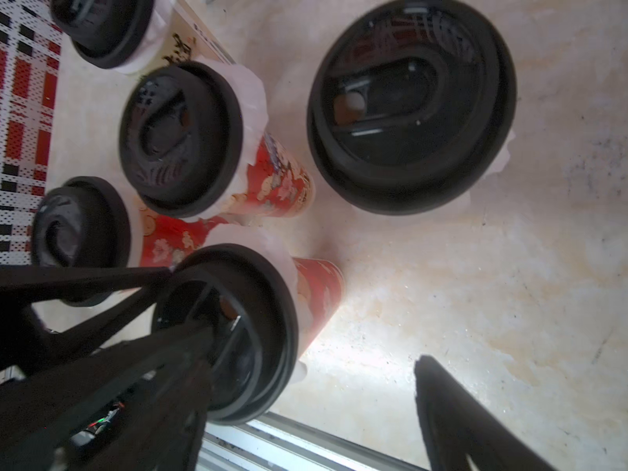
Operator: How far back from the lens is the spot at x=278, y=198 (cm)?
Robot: 23.3 centimetres
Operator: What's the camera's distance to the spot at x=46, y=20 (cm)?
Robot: 53.2 centimetres
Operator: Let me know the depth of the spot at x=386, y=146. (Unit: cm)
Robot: 10.8 centimetres
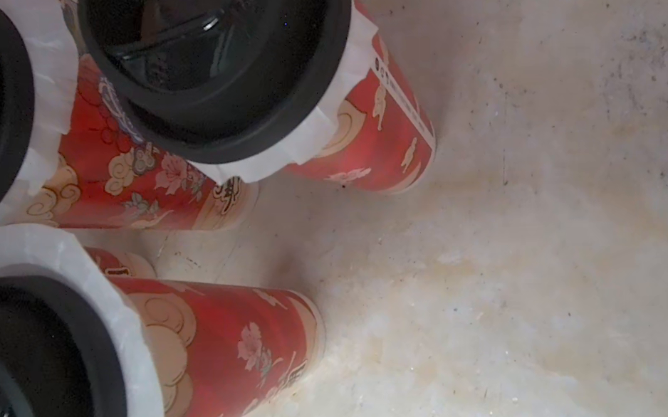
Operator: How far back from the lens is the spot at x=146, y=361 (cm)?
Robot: 16.7 centimetres
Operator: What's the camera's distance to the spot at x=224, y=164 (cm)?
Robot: 16.2 centimetres
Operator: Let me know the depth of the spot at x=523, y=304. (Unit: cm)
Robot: 27.0 centimetres
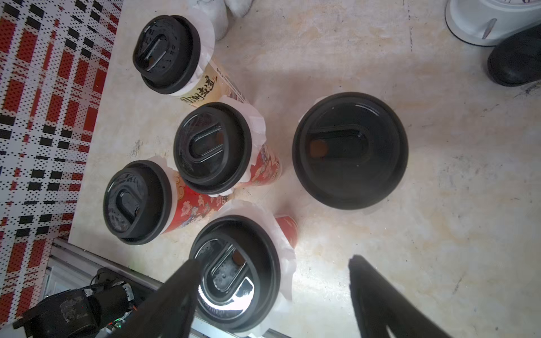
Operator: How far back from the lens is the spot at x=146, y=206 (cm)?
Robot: 19.8 centimetres
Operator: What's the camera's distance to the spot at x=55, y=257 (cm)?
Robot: 51.4 centimetres
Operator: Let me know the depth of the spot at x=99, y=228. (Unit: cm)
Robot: 47.6 centimetres
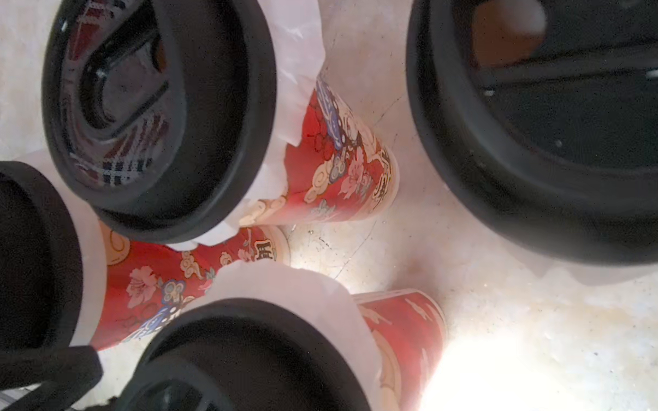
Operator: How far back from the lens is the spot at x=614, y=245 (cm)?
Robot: 6.5 centimetres
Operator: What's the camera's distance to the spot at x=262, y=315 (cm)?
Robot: 10.0 centimetres
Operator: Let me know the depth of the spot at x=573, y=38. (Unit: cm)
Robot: 6.6 centimetres
